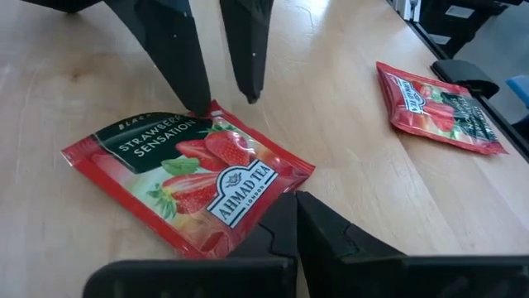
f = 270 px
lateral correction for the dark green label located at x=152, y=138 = left
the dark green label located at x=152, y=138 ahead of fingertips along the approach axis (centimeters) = 1.0
